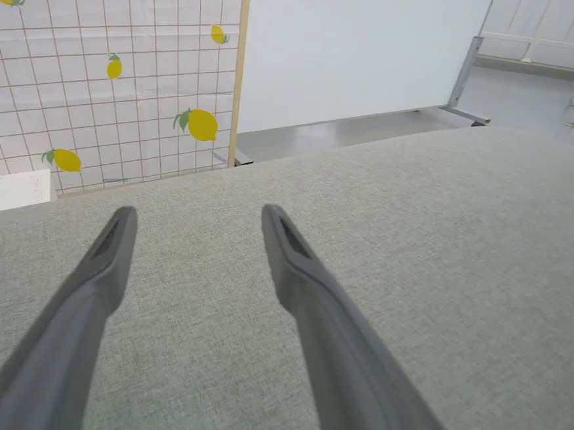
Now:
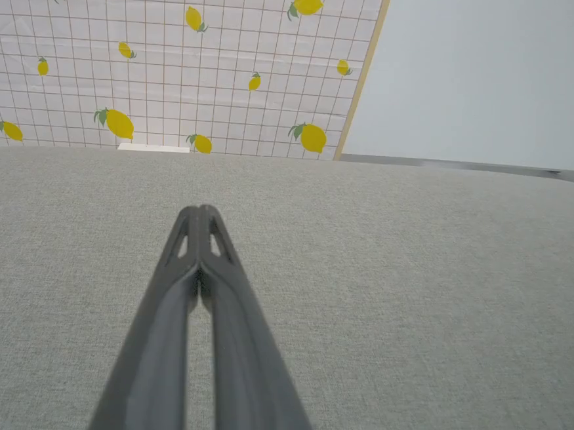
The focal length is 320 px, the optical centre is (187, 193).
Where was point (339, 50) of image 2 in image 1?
[209, 13]
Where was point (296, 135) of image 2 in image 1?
[183, 125]
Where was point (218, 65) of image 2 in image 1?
[56, 51]
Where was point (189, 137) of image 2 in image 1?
[45, 156]
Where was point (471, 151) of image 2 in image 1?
[351, 107]
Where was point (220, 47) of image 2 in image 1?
[52, 25]
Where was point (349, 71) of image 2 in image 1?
[225, 38]
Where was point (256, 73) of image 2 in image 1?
[113, 55]
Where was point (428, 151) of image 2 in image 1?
[314, 114]
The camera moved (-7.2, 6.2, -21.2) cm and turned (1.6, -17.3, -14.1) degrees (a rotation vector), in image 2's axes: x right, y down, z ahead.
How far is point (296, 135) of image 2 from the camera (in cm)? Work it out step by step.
In image 1: (183, 125)
Lens distortion: small
Without the rotation = (183, 125) rotated by (-1.6, 17.3, 14.1) degrees = (298, 144)
Shift in y = 144 − 135 = 9 px, too small to triangulate
Depth ≈ 96.9 cm
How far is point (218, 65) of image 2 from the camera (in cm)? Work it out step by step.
In image 1: (56, 51)
Lens distortion: small
Without the rotation = (56, 51) rotated by (-1.6, 17.3, 14.1) degrees = (193, 55)
Shift in x = 193 − 218 = -25 px
Pixels from centre = 193 − 187 = 6 px
Depth = (focal length × move right − pixels from centre × move ahead) ÷ shift = (320 × (-7.2) − 6 × (-21.2)) ÷ (-25) = (-2304 − (-127.2)) ÷ (-25) = -2176.8 ÷ (-25) = 87.1 cm
